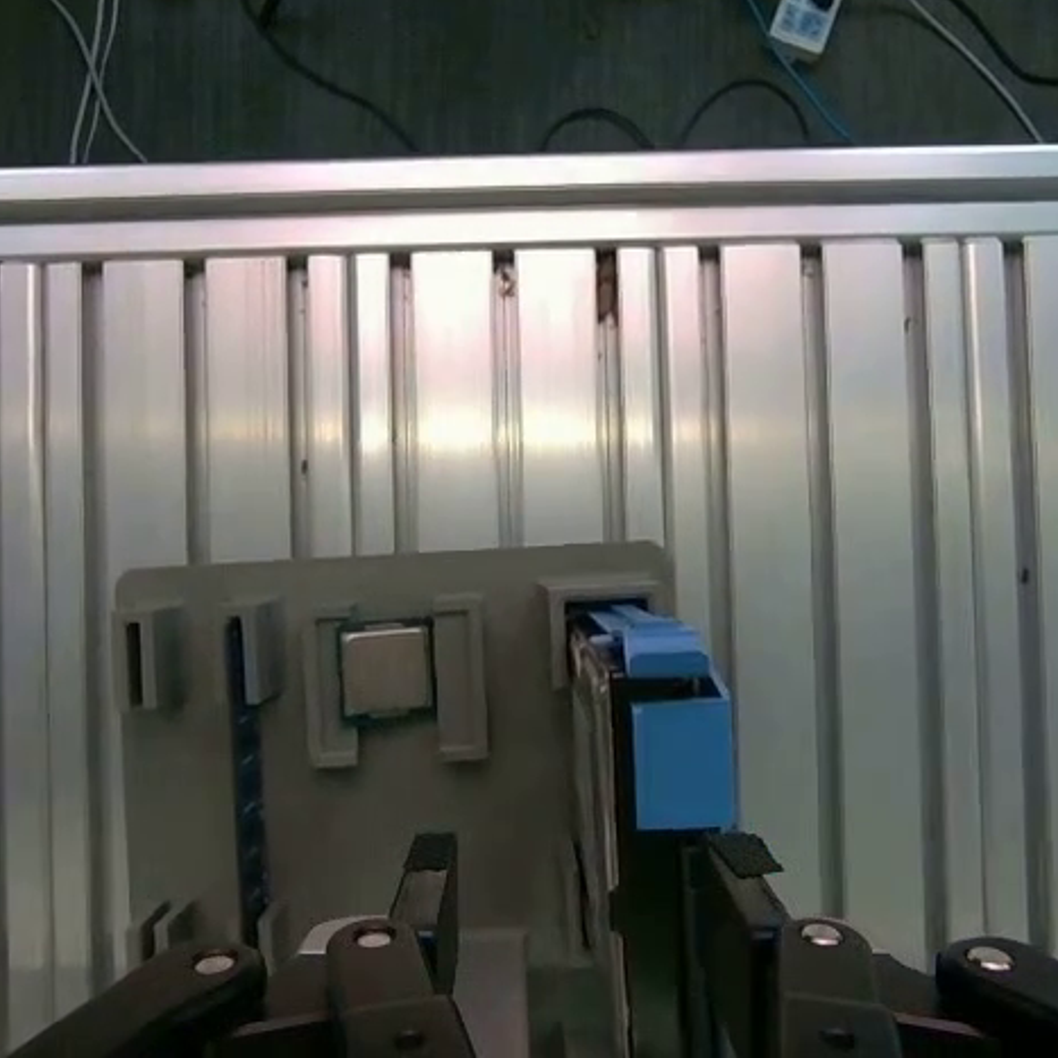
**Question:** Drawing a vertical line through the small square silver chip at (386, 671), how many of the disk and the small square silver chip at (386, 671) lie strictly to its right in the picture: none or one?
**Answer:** one

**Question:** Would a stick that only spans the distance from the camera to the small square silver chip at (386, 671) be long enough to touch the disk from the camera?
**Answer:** yes

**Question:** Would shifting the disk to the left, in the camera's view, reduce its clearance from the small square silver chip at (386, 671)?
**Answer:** yes

